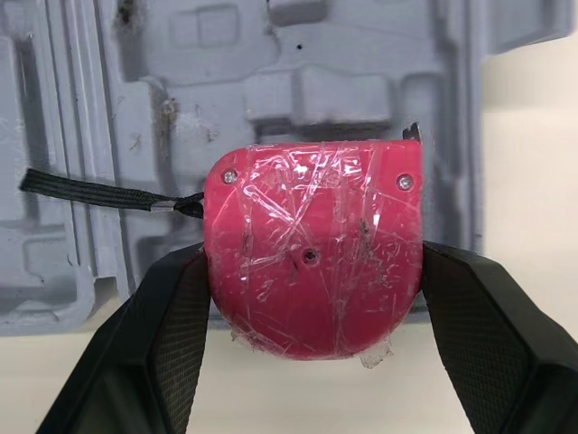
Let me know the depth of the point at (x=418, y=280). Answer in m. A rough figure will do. 0.09 m.
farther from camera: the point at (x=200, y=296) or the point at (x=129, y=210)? The point at (x=129, y=210).
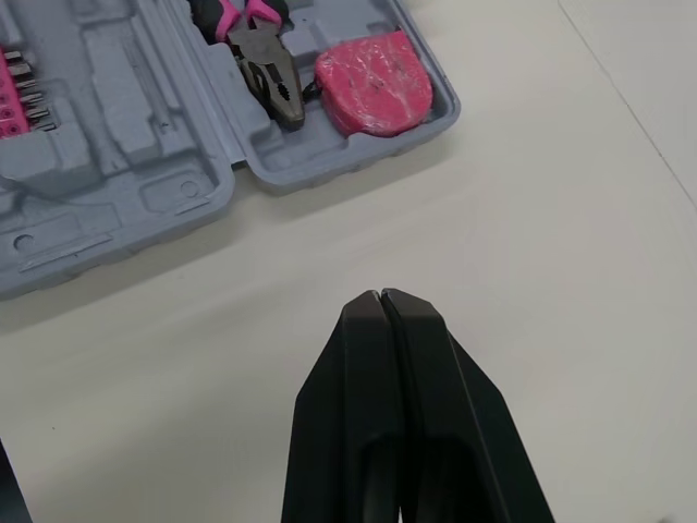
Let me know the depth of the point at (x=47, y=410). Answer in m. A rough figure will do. 0.17 m.
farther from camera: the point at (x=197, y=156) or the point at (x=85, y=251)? The point at (x=197, y=156).
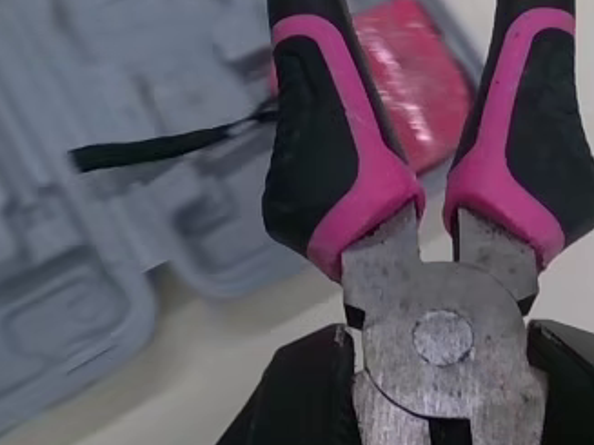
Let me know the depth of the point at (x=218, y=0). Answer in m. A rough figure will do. 0.25 m.
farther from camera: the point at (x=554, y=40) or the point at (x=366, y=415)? The point at (x=554, y=40).
